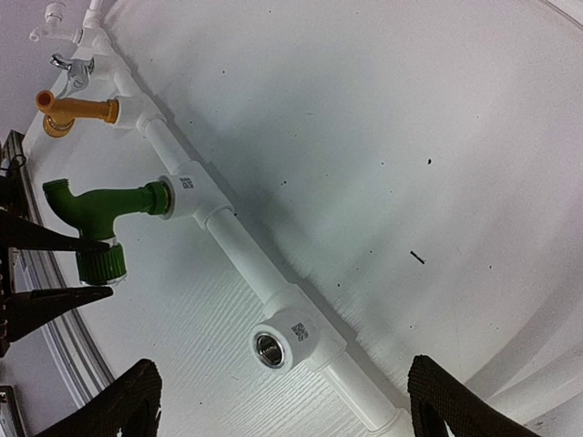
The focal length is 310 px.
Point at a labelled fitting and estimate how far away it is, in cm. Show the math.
Position in the image: (282, 340)
Edges: (270, 318), (298, 364)
Size in the image = √((298 − 270)² + (364 − 318)²) = 54 px
True size ≈ 3.5 cm
Depth = focal length × true size / size in the image = 310 × 3.5 / 54 = 20.1 cm
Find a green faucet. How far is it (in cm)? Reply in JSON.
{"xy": [92, 211], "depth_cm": 19.7}
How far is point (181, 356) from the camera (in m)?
0.280
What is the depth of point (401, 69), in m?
0.250
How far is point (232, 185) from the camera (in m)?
0.293
